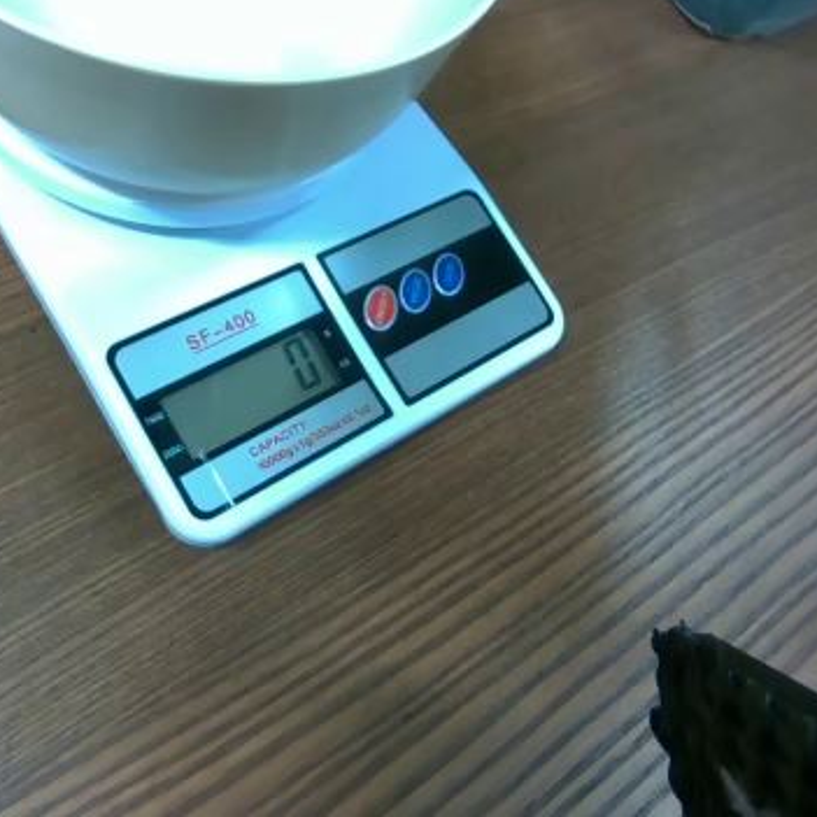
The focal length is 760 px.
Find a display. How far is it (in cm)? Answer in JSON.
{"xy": [280, 375], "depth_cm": 22.4}
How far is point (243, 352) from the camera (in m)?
0.22
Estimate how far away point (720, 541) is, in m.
0.26
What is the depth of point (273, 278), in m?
0.23
